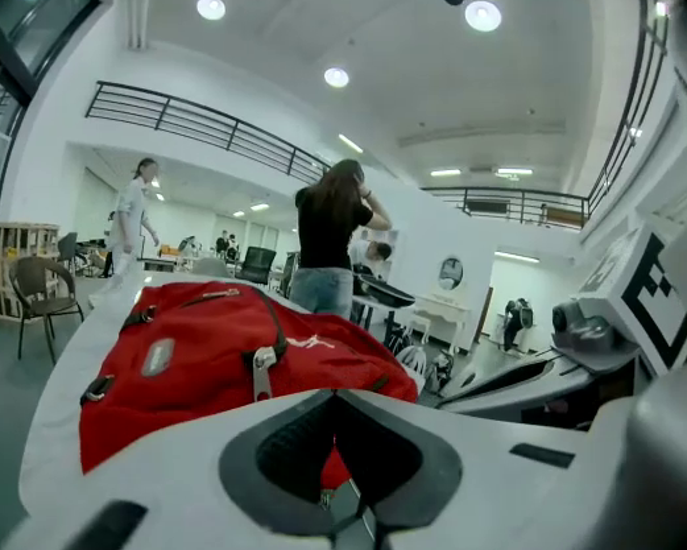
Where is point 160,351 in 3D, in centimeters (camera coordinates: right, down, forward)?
(-15.7, 6.3, 12.4)

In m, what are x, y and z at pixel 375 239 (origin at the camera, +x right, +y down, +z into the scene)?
(0.665, -0.753, 4.163)

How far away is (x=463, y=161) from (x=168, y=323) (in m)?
8.564

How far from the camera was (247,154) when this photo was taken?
3.824 m

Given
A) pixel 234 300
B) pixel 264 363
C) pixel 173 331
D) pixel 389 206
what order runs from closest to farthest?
1. pixel 264 363
2. pixel 173 331
3. pixel 234 300
4. pixel 389 206

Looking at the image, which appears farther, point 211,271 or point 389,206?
point 389,206

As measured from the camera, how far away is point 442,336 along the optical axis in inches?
122.72

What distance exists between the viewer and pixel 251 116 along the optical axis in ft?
11.870

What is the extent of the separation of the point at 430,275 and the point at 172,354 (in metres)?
3.745

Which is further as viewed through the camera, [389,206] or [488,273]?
[389,206]

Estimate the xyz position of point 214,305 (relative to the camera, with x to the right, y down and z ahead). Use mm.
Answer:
(-148, 33, 201)

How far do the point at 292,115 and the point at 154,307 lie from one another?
19.243 feet

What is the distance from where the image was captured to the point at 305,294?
3.470ft

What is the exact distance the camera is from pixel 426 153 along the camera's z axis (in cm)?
637.4

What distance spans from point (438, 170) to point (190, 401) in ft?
29.572

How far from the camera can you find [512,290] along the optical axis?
4162mm

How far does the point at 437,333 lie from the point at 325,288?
9.464ft

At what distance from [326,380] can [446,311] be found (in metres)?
3.163

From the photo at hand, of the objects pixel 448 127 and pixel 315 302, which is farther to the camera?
pixel 448 127

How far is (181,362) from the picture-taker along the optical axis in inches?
4.52

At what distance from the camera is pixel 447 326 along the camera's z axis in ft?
10.100

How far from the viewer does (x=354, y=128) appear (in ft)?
17.282

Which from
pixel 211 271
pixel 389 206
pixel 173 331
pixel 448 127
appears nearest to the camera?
pixel 173 331
